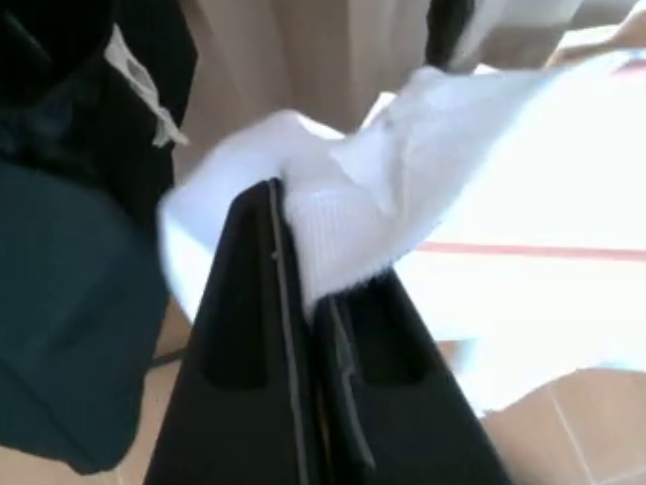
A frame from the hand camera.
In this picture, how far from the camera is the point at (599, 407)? It's 120.7 cm away.
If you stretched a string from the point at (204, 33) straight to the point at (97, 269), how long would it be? Around 55.8 cm.
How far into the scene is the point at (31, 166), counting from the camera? 34.6 cm, roughly.
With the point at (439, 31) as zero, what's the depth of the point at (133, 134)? Around -7.8 cm, I think.
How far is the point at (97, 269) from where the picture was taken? About 39.6 cm.
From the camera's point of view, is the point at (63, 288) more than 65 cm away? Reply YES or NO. NO
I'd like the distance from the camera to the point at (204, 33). Maybe 85.6 cm.
